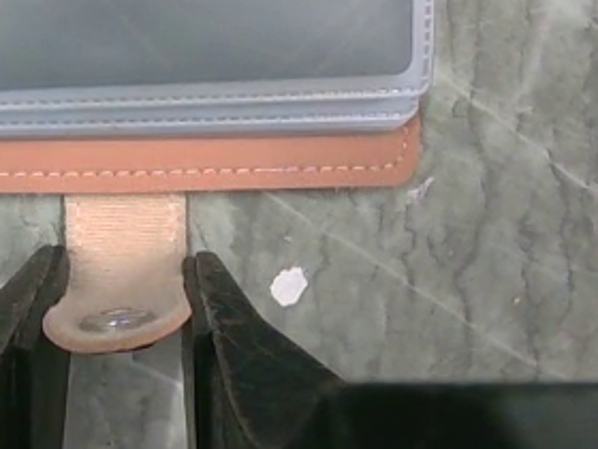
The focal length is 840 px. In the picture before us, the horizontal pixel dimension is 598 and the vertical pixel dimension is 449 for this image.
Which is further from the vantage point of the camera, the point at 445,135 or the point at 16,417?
the point at 445,135

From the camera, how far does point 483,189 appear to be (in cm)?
16.4

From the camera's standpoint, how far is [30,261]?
0.437 feet

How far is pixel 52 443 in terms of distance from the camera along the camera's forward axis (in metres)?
0.12

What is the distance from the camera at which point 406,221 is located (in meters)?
0.16

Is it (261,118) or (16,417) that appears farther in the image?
(261,118)

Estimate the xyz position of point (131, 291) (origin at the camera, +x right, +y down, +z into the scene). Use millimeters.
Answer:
(-30, 12, 150)

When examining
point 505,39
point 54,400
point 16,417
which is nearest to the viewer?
point 16,417

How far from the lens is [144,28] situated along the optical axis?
0.13 metres

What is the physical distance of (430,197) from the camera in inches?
6.39

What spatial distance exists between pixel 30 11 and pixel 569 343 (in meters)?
0.12

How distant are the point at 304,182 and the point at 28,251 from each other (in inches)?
2.01

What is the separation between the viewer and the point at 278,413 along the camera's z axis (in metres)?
0.08

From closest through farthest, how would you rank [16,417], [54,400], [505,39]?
[16,417] → [54,400] → [505,39]

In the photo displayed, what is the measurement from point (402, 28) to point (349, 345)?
6.2 centimetres

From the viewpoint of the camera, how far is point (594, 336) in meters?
0.18

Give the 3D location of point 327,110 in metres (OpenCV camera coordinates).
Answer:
(0.004, -0.019, 0.140)

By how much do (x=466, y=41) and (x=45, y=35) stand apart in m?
0.07

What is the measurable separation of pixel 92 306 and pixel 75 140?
0.097 ft

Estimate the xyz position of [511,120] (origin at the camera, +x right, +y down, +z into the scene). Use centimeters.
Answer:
(3.8, -1.9, 16.2)

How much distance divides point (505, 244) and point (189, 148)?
65mm

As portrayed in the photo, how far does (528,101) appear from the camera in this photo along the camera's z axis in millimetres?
161

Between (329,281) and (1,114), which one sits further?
(329,281)
